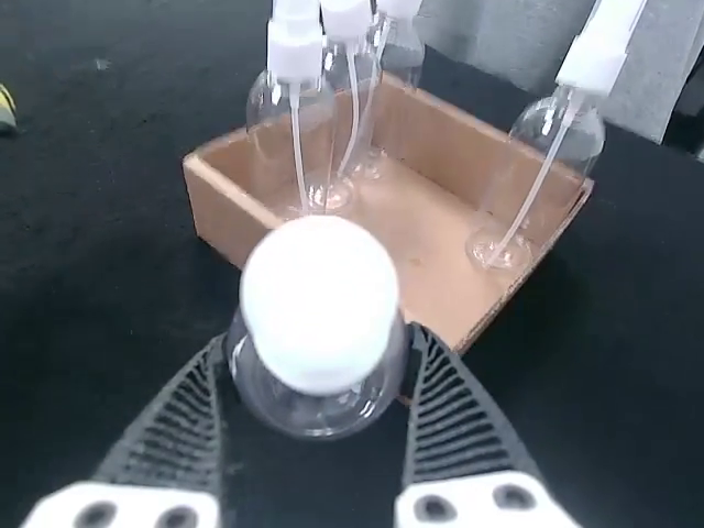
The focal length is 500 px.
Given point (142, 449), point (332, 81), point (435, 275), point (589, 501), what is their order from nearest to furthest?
1. point (142, 449)
2. point (589, 501)
3. point (332, 81)
4. point (435, 275)

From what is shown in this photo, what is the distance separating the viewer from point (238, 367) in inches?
4.41

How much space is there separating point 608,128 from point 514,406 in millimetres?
254

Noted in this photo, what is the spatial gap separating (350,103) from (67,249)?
0.525 ft

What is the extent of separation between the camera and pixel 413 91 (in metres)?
0.29

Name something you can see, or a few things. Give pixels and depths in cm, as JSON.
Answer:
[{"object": "box floor", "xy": [418, 220], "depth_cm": 29.6}]

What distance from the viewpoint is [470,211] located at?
0.30 meters

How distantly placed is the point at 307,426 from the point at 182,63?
324 millimetres

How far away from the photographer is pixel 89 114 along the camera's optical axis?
1.023 ft

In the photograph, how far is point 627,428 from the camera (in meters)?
0.23

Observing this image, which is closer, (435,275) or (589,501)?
(589,501)

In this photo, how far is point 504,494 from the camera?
0.256 ft

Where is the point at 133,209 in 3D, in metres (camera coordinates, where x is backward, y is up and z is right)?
(-0.271, 0.026, -0.115)

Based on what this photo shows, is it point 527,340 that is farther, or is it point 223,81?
point 223,81

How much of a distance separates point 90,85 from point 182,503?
0.33m

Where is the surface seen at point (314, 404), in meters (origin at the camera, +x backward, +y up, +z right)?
(-0.107, -0.031, -0.007)

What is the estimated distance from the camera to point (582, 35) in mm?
203

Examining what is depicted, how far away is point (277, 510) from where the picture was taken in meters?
0.19
